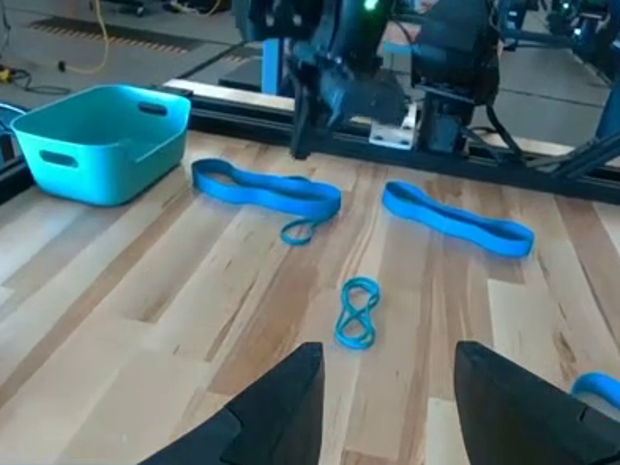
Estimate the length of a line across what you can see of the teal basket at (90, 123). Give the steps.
Real size ≈ 15.6 cm
Edges: (34, 174), (188, 112)
Size in pixels = √((188 − 34)² + (174 − 112)²) = 166 px
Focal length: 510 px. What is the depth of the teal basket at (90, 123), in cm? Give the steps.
Distance from the camera = focal length × real size / size in pixels = 510 × 15.6 / 166 = 47.9 cm
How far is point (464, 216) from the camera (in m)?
0.47
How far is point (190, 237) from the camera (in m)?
0.42
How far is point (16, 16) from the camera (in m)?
4.16
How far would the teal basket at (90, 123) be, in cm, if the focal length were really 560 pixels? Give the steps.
Distance from the camera = focal length × real size / size in pixels = 560 × 15.6 / 166 = 52.6 cm
